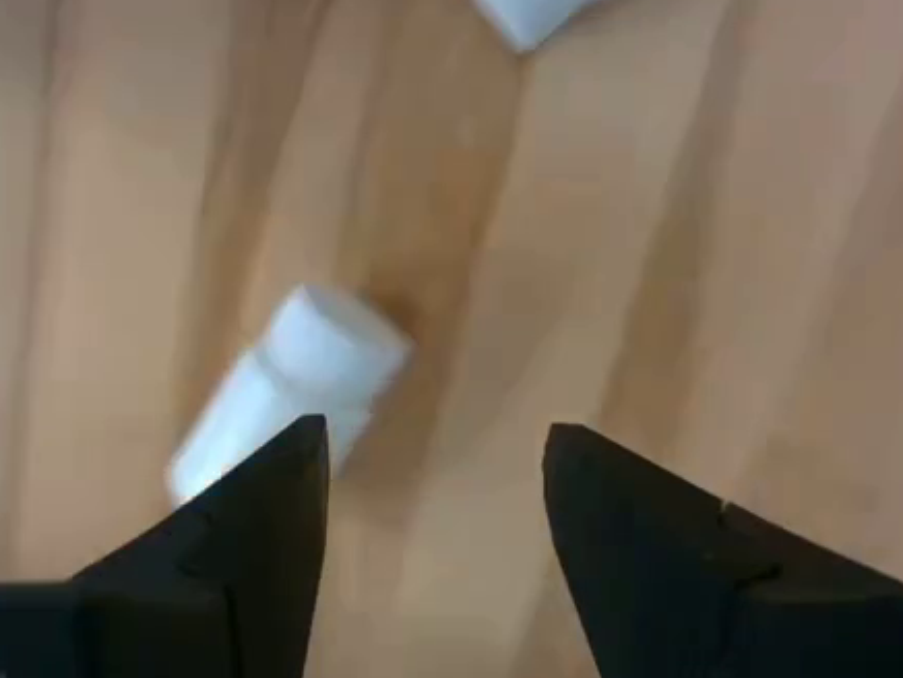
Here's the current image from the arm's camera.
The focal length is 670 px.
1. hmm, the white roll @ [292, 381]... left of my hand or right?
Left!
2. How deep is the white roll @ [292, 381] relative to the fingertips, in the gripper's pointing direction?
Looks like 6.2 cm.
